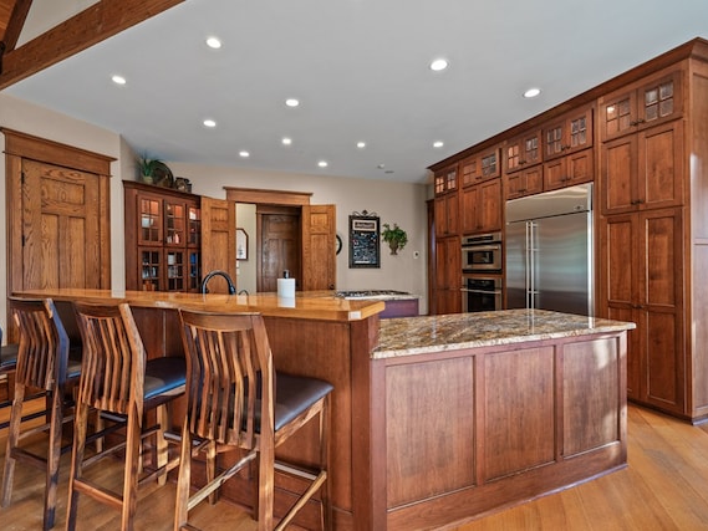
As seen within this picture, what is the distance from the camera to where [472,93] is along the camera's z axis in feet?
11.0

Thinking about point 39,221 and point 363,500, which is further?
point 39,221

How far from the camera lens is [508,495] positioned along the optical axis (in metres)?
1.82

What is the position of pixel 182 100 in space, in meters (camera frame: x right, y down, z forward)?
(-1.59, -1.53, 3.37)

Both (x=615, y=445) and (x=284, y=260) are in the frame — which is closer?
(x=615, y=445)

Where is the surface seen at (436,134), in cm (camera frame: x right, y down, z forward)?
(96, -155, 440)

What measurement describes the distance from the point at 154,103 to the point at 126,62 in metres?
0.69

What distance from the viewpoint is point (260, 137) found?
14.4 ft

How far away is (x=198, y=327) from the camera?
128cm

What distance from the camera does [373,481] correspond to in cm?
150

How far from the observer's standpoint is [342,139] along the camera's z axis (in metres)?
4.53

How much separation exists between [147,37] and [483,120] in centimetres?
318

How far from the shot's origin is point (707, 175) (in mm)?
2831

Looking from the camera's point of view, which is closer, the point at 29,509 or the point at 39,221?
the point at 29,509

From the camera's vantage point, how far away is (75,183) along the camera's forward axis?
12.3 ft

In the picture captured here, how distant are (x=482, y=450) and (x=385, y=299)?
2634 millimetres

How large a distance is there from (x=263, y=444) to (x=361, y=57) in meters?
2.65

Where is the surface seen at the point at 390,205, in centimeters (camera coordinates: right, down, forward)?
(64, -109, 674)

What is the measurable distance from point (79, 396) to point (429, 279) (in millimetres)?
5926

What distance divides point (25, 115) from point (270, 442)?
398 cm

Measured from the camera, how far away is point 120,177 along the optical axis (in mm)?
4206

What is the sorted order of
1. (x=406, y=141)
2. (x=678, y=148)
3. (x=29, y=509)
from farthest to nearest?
(x=406, y=141) > (x=678, y=148) > (x=29, y=509)

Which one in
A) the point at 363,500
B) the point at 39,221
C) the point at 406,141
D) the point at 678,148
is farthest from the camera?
the point at 406,141
